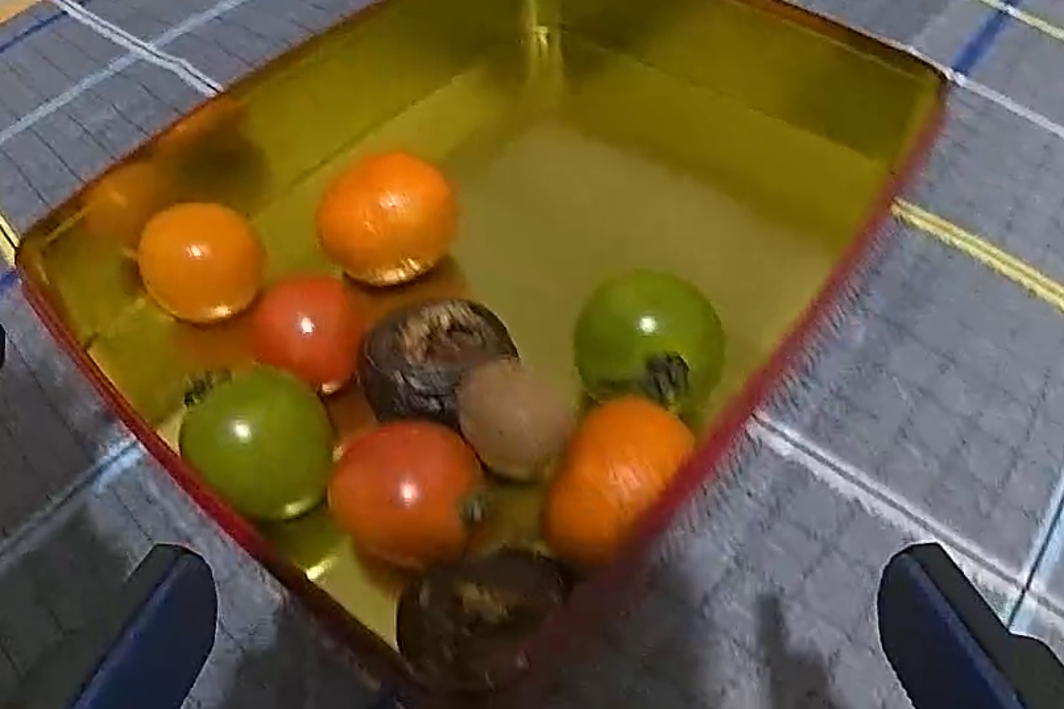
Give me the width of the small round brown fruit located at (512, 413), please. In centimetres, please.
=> 2.7 cm
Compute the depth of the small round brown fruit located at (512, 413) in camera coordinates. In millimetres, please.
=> 172 mm
